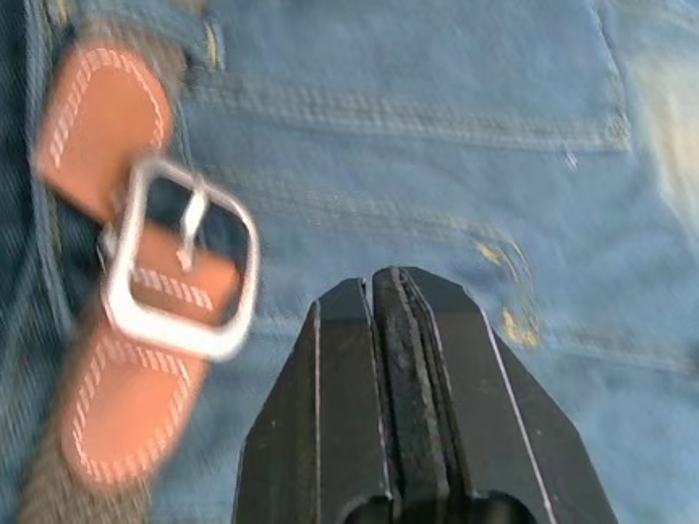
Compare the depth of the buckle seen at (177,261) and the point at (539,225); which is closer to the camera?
The buckle seen at (177,261)

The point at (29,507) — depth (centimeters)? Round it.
About 14 centimeters

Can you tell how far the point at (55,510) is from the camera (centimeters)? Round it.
About 14 centimeters

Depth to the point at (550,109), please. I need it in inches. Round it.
About 11 inches

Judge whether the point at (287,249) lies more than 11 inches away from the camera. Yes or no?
No

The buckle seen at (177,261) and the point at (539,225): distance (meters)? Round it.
About 0.16 meters

